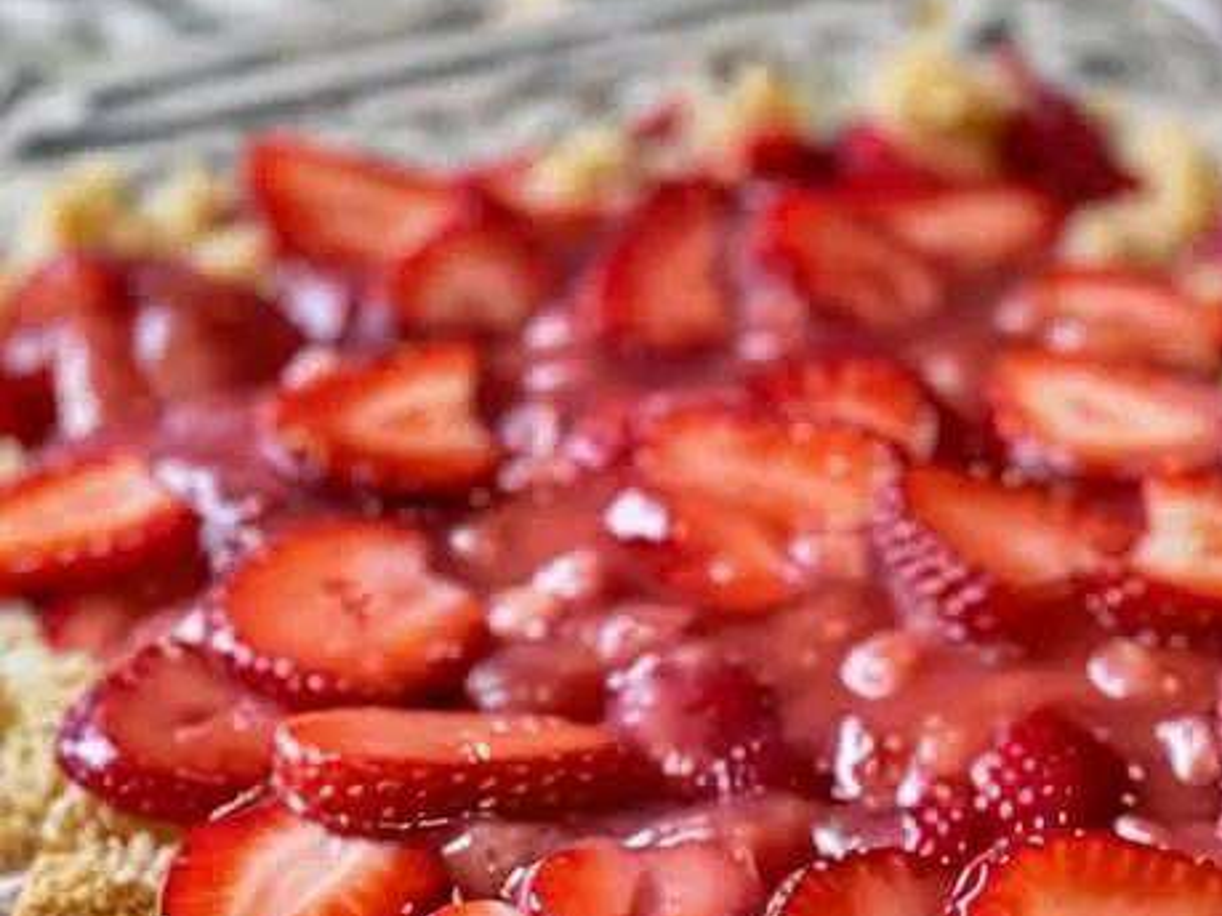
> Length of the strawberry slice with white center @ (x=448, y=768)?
approx. 1.6 in
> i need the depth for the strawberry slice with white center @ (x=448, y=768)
approx. 24.8 in
